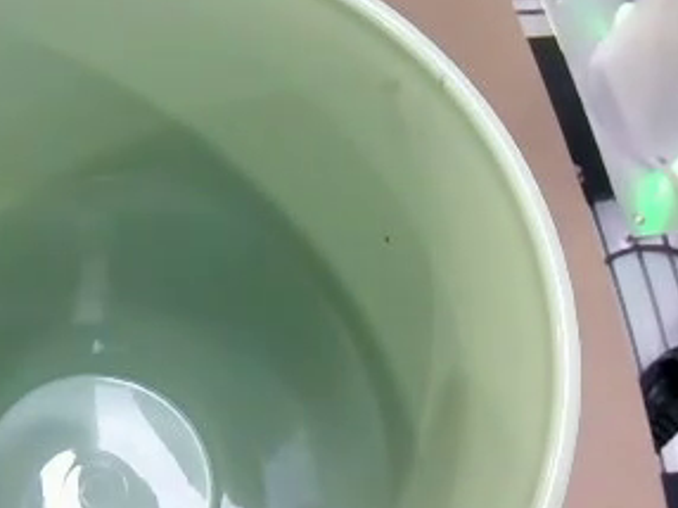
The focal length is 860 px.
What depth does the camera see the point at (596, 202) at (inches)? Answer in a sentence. Seen from the camera, the point at (596, 202) lies at a depth of 26.6 inches.
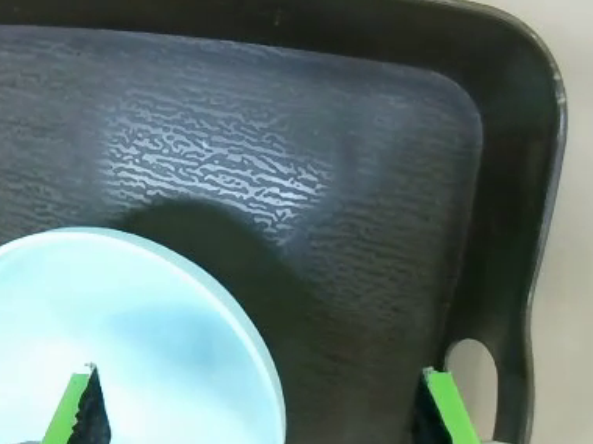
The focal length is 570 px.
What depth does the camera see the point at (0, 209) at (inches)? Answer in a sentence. Seen from the camera, the point at (0, 209) lies at a depth of 7.8 inches.
